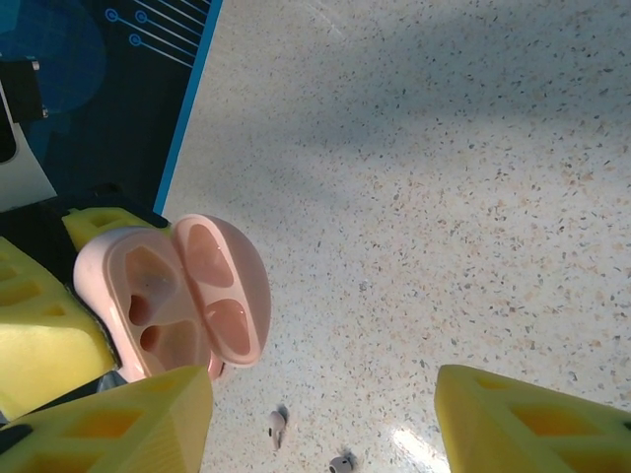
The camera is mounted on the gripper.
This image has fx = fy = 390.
Turn this picture through a half turn: is the oblong pink case at (182, 300) then on the left or right of it?
right
If something struck the oblong pink case at (182, 300) on its left as seen in the photo, would the oblong pink case at (182, 300) move toward the middle or the edge of the frame?
the middle
